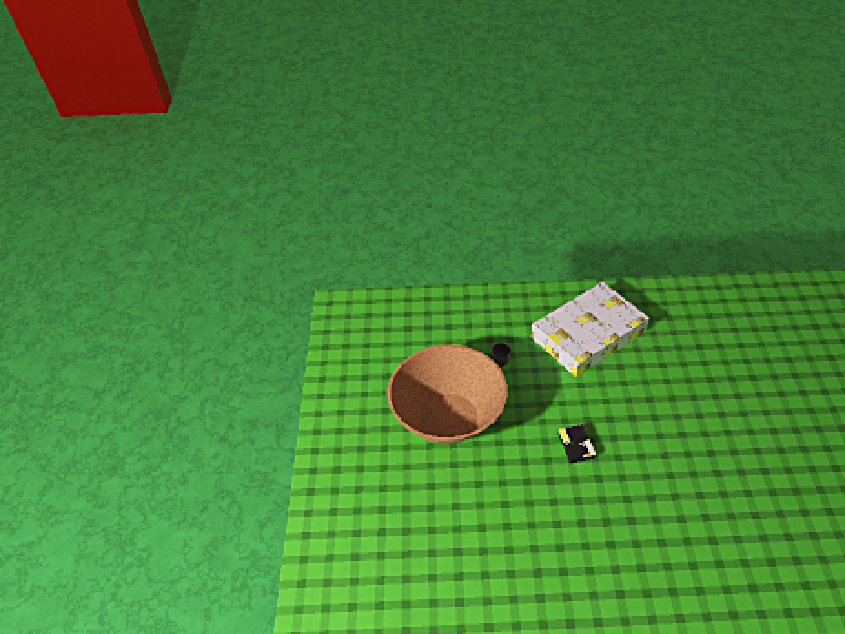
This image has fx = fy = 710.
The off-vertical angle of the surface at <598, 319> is 90°.
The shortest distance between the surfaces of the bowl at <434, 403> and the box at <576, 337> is 14.1 centimetres.
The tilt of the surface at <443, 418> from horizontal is 0°.
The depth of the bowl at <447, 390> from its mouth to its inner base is 7.3 centimetres.
